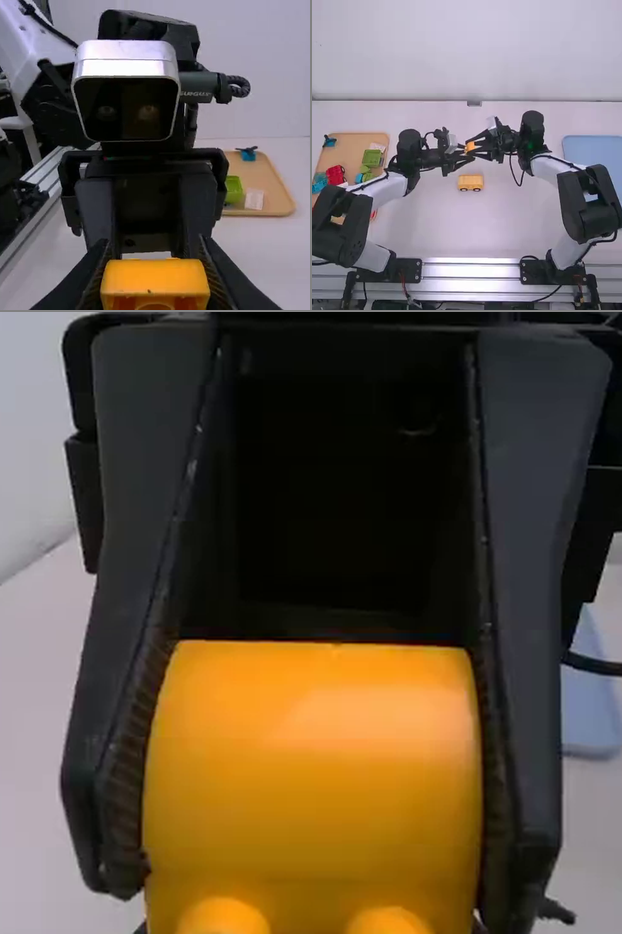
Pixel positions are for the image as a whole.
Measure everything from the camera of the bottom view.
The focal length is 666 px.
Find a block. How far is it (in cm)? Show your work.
Position in the image: (312, 744)
Edges: (150, 866), (478, 866)
Size in the image = 478 - 150 = 328 px
Physical size ≈ 3.2 cm
Depth = focal length × physical size / size in the image = 666 × 3.2 / 328 = 6.5 cm
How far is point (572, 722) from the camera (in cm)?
52.2
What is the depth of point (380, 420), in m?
0.107
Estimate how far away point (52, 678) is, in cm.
52.4
